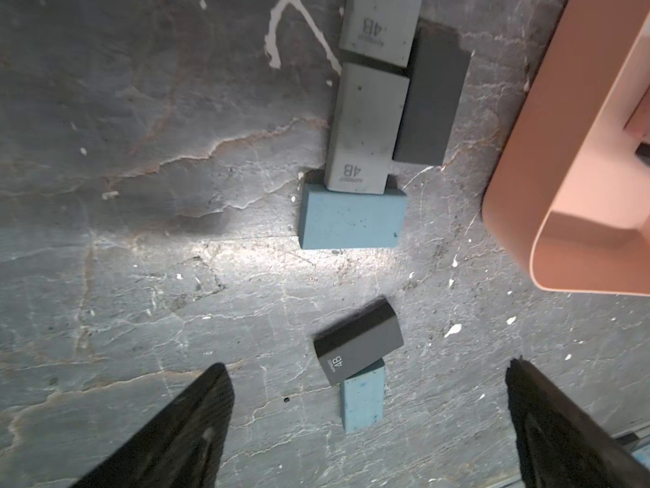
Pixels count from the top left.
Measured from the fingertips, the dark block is 9.8 centimetres away.
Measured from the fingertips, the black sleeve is 7.0 centimetres away.
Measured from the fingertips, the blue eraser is 5.9 centimetres away.
